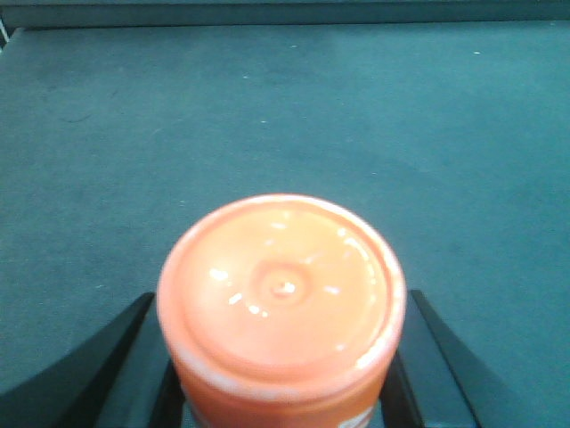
| the spot at pixel [450, 30] or the orange-capped bottle at [280, 285] in front | the orange-capped bottle at [280, 285] |
| the spot at pixel [545, 110] camera distance | 0.63 m |
| the spot at pixel [177, 408] depth (from camera) | 0.10 m |
| depth to the spot at pixel [335, 187] | 0.52 m |
| viewer distance to the spot at pixel [34, 307] | 0.41 m |
